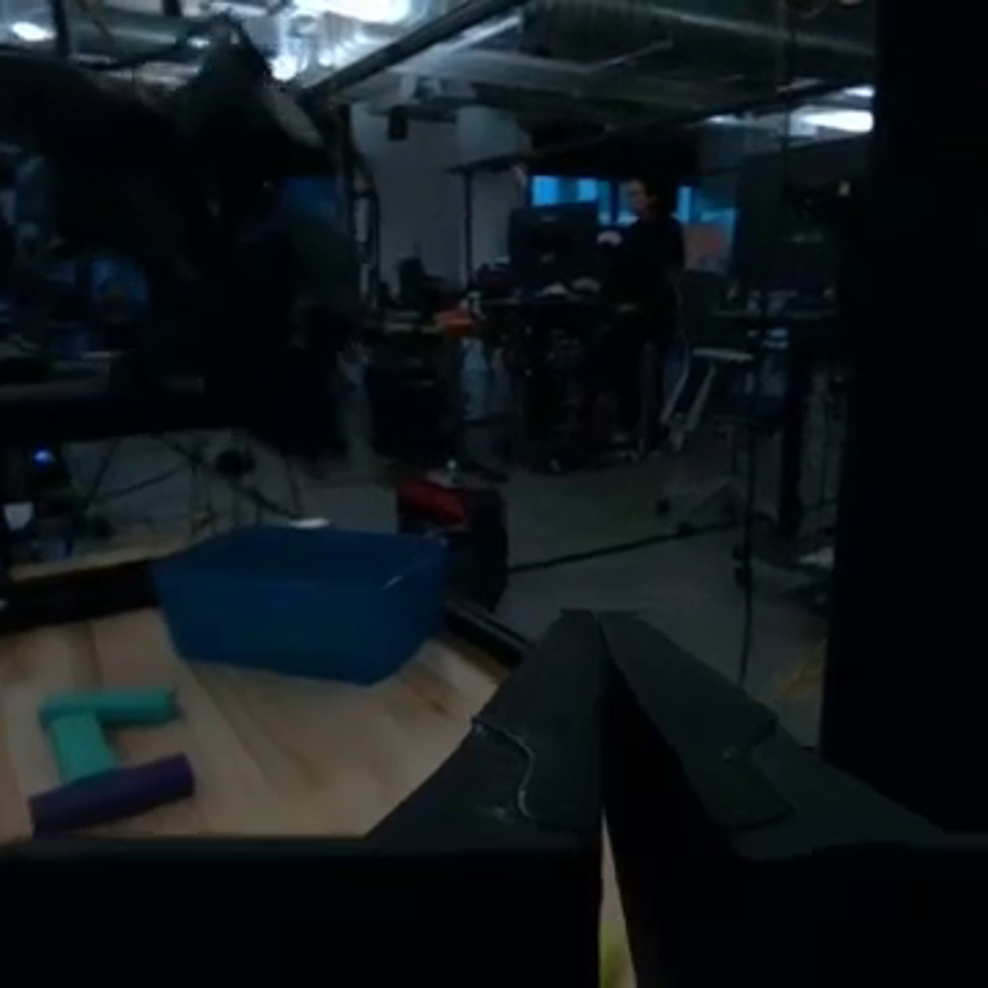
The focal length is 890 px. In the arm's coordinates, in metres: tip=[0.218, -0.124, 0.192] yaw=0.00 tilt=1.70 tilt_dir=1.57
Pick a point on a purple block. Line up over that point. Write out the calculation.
Purple block: at (116, 794)
Spot straight below the gripper: below the picture
Error right in the picture ≈ -0.213 m
Error up in the picture ≈ 0.298 m
Picture right, in the arm's axes = (cos(yaw), sin(yaw)) = (cos(0.00), sin(0.00)) = (1.000, 0.000)
Picture up, in the arm's axes = (-sin(yaw), cos(yaw)) = (0.000, 1.000)
Move = error right × picture right + error up × picture up = -0.213 × (1.000, 0.000) + 0.298 × (0.000, 1.000) = (-0.213, 0.298) m
New position = tip + move = (0.218, -0.124) + (-0.213, 0.298) = (0.005, 0.174) m
Length of the move = √((-0.213)² + 0.298²) = 0.366 m
Lined up before moving (within 0.02 m)? 0.366 ≥ 0.02, so no
